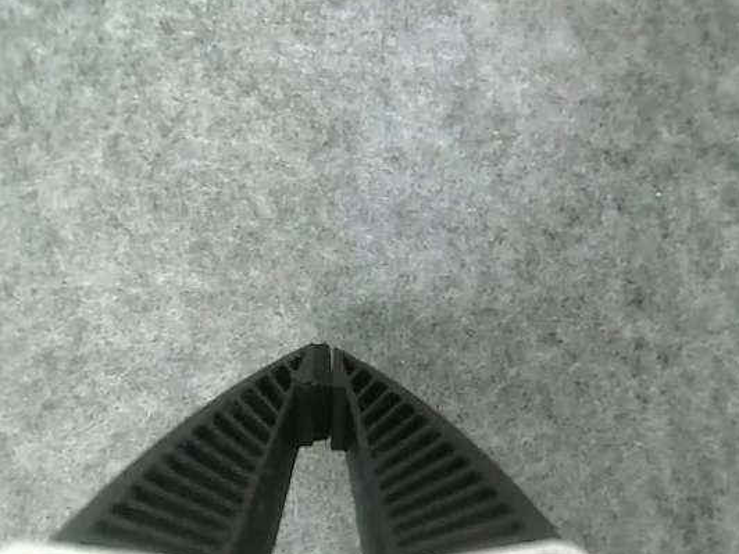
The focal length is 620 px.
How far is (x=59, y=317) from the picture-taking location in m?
0.142

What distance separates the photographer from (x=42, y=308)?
14.2 centimetres

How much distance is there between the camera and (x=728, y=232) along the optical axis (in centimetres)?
13.6

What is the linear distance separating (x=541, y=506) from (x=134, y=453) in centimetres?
8.8

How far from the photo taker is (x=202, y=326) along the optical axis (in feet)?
0.460

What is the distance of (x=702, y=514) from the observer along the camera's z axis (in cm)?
13.2

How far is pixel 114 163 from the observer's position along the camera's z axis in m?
0.144

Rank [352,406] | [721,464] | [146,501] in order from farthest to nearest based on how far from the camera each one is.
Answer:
1. [721,464]
2. [352,406]
3. [146,501]

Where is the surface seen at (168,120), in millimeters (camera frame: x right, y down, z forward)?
(-47, -36, 145)

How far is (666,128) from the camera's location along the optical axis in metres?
0.139

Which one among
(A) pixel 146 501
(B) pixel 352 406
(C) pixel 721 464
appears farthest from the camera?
(C) pixel 721 464

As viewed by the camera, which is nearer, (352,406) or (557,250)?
(352,406)

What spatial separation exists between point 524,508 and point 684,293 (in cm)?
7.5

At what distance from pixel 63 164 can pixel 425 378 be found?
0.317 feet

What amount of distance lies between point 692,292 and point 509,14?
0.074 m

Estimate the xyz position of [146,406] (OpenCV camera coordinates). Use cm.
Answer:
(-4.9, 2.9, 13.9)

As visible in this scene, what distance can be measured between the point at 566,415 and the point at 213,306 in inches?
3.17

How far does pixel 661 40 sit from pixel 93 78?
13.1 centimetres

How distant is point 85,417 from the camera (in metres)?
0.140

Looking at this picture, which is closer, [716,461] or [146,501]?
[146,501]

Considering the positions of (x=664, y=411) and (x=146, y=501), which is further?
(x=664, y=411)

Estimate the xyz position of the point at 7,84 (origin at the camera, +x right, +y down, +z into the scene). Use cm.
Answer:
(-8.5, -4.6, 14.7)

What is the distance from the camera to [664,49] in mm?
140
